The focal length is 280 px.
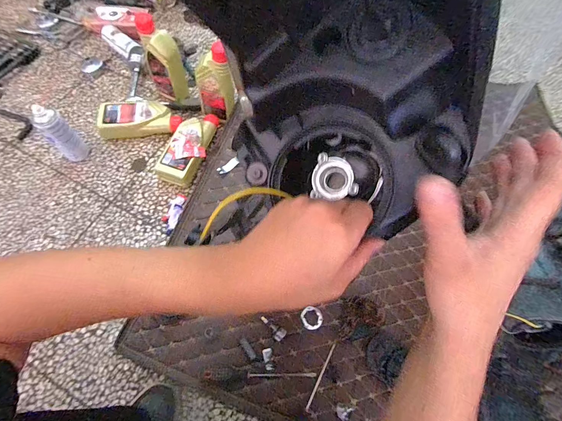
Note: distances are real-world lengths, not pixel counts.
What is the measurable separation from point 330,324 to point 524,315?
38.0 cm

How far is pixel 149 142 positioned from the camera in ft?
2.81

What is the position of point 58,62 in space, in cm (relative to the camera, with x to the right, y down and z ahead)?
(-76.7, -50.9, 94.7)

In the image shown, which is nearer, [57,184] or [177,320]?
[177,320]

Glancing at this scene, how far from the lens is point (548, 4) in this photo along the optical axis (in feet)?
4.19

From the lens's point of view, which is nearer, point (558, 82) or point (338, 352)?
point (338, 352)

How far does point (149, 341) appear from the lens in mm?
622

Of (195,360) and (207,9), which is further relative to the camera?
(195,360)

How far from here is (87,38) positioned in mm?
993

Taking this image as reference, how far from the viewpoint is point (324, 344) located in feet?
2.16

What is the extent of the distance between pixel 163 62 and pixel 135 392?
835 mm

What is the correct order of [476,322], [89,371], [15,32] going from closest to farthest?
[476,322]
[89,371]
[15,32]

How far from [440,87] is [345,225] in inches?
4.66

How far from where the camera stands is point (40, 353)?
0.60 meters

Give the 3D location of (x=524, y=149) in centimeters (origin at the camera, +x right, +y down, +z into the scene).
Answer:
(20.2, -5.1, 25.0)

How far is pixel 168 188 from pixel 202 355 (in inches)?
17.88

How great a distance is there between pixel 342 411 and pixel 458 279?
56.3cm

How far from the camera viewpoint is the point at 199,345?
0.64 meters

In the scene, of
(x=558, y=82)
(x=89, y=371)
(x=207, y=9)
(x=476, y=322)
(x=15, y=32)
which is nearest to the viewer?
(x=207, y=9)

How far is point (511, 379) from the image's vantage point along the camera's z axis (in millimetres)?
586

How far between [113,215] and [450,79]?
0.80m

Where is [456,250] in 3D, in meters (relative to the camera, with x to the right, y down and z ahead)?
(0.116, 0.027, 0.194)

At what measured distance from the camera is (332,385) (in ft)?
2.06
